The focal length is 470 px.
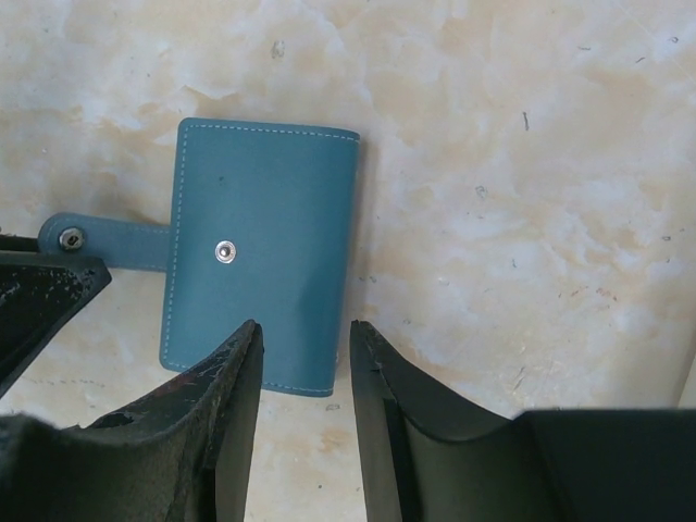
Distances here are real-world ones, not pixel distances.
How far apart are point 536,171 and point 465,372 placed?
0.275 ft

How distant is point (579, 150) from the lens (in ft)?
0.60

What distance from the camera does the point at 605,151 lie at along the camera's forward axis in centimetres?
18.1

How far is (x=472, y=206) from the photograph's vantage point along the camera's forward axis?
18.9 cm

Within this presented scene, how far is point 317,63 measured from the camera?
0.20 meters

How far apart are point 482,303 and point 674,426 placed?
158 millimetres

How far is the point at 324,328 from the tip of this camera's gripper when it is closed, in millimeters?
35

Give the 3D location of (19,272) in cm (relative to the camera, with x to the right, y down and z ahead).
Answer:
(-11.8, 0.4, 16.0)

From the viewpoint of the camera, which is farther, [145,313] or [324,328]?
[145,313]

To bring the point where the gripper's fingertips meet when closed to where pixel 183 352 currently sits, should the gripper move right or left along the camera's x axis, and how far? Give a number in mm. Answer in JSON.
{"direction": "left", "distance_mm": 55}

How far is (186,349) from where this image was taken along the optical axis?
0.623 feet

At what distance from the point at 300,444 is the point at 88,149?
0.552 feet

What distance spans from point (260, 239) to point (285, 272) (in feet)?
0.05

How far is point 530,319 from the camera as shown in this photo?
18.8 cm

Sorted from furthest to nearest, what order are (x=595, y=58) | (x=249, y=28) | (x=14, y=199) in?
1. (x=14, y=199)
2. (x=249, y=28)
3. (x=595, y=58)

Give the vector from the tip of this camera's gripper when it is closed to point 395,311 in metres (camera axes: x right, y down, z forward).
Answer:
(0.032, -0.001, 0.048)

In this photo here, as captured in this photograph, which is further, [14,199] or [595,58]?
[14,199]

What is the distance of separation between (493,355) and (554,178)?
0.07m

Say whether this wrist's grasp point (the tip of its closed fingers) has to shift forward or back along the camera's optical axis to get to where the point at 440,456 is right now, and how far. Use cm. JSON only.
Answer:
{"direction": "back", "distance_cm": 9.9}

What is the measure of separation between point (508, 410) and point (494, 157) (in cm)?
10.1

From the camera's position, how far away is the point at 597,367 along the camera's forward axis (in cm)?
18.5

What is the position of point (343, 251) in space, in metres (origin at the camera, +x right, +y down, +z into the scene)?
(-0.002, -0.004, 0.183)

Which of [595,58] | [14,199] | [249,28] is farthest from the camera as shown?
[14,199]

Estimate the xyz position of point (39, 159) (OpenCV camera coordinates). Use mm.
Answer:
(-151, -50, 219)

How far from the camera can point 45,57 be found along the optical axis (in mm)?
216

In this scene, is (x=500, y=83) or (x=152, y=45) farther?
(x=152, y=45)

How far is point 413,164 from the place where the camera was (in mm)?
192
